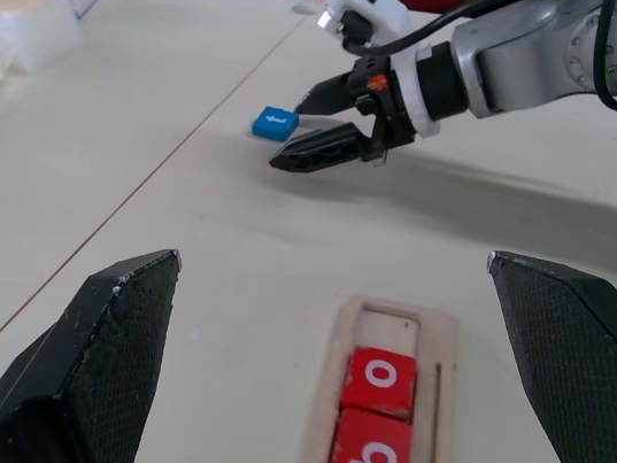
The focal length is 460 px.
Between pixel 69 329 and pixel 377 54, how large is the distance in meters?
0.276

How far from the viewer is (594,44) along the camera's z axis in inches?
9.23

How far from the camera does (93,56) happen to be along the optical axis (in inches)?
18.46

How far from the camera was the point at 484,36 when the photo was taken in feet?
0.879

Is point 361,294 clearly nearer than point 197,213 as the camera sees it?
Yes

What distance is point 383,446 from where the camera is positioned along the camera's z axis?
0.191m

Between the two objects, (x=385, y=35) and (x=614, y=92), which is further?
(x=385, y=35)

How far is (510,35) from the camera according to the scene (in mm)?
259

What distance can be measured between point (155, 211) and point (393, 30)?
0.659ft

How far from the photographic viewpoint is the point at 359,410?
8.09 inches

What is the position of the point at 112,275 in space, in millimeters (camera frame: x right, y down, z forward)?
(-33, 7, 75)

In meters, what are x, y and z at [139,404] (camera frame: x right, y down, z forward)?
(-0.029, 0.030, 0.076)

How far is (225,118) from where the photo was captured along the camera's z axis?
389mm

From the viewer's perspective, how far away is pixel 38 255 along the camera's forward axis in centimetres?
27.3

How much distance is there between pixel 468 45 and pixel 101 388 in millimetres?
277

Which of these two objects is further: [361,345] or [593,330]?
[361,345]

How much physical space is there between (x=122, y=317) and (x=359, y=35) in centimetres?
28.4

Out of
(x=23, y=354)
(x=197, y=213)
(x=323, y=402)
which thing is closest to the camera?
(x=23, y=354)

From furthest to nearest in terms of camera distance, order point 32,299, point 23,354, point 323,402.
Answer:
point 32,299
point 323,402
point 23,354

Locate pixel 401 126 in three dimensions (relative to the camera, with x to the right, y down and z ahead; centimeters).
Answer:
(6.2, -7.0, 30.4)

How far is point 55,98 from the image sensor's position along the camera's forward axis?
16.17 inches

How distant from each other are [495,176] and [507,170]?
1.4 cm

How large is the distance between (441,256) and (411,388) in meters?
0.095
